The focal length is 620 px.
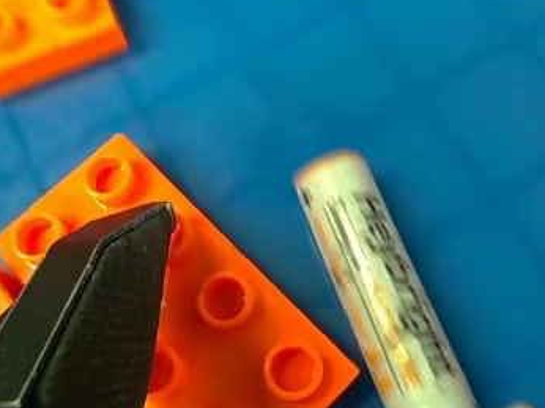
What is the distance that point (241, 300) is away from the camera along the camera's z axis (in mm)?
112

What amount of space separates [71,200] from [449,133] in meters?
0.075

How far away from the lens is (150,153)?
0.415 ft

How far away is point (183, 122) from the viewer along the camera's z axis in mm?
128

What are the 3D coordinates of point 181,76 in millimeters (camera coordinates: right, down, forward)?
(-19, -27, 132)

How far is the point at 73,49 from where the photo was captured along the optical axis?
129mm

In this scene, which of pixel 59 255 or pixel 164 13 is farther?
pixel 164 13

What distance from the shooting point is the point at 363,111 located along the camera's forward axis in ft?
0.417

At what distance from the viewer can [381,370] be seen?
0.105 meters

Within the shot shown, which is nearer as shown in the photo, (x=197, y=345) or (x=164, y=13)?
(x=197, y=345)

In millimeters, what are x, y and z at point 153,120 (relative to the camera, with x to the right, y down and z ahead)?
(-24, -17, 129)

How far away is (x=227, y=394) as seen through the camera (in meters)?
0.105

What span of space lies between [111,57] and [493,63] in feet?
0.269

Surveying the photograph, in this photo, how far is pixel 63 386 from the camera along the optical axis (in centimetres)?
6.5

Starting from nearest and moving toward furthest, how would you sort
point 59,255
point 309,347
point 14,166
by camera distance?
point 59,255
point 309,347
point 14,166

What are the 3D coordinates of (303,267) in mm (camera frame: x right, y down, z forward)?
(6, 12, 117)

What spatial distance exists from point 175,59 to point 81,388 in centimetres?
8.3

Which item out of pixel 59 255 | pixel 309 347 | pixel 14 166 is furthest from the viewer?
pixel 14 166

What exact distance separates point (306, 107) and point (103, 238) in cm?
5.9

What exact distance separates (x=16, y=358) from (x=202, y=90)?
7.8 centimetres

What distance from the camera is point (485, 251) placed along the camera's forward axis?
0.115 meters

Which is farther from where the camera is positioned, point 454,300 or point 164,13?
point 164,13
